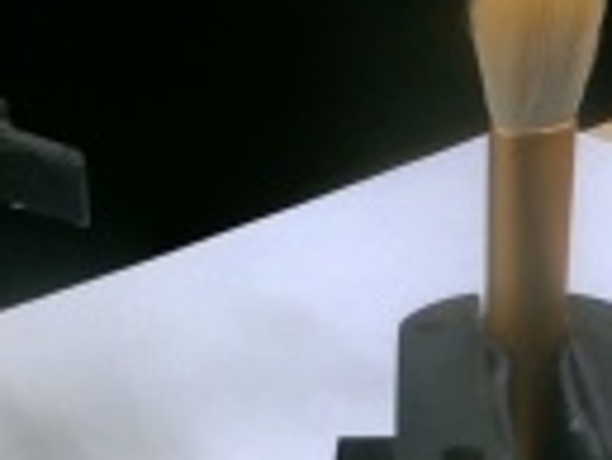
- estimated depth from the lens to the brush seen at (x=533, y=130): 88 millimetres.
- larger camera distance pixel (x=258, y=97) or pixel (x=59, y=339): Pixel (x=258, y=97).
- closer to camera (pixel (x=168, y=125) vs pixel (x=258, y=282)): Pixel (x=258, y=282).
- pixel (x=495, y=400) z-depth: 86 millimetres.
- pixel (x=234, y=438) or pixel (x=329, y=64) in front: Pixel (x=234, y=438).
